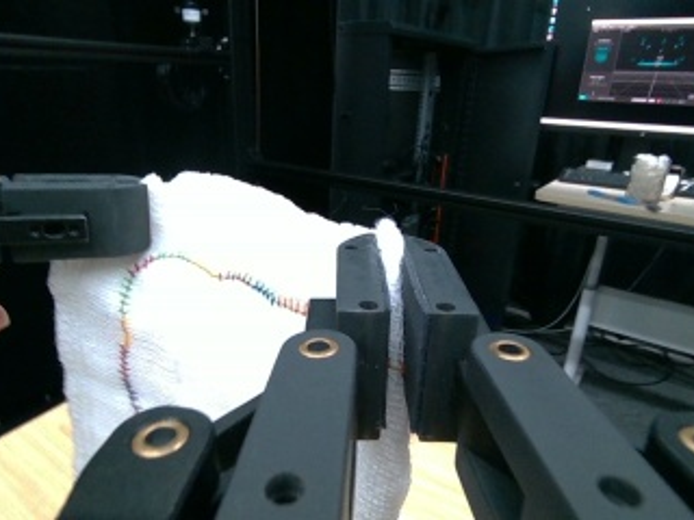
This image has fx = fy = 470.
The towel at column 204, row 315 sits 15 centimetres from the camera.
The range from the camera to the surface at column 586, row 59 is 138 centimetres.
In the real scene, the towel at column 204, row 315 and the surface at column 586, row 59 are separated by 156 centimetres, point to point.
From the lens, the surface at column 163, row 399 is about 15 centimetres away.
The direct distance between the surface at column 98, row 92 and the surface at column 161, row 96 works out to 17 centimetres.
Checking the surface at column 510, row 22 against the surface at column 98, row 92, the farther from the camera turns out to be the surface at column 510, row 22.
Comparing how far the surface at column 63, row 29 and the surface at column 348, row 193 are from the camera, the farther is the surface at column 348, row 193.
